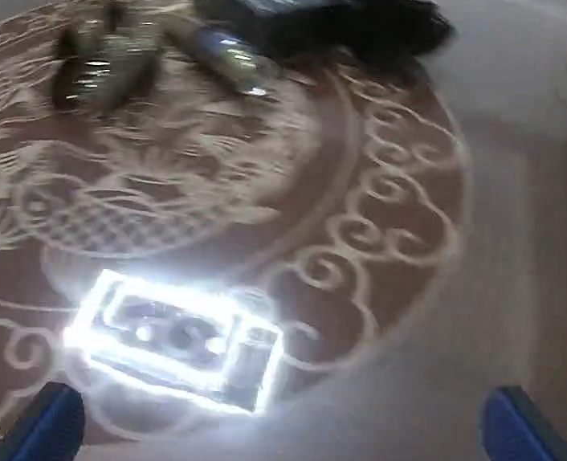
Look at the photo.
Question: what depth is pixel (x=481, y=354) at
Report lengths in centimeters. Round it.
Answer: Estimated at 14 cm.

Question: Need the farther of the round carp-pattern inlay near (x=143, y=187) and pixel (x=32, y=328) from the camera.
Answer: My answer is the round carp-pattern inlay near (x=143, y=187).

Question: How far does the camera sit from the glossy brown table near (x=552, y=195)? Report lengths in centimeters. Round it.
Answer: 19 cm from the camera.

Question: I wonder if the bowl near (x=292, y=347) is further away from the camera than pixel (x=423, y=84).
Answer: This image doesn't seem to have a bowl in it.

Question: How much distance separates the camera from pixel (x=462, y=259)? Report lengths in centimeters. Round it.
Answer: It's about 17 cm away.

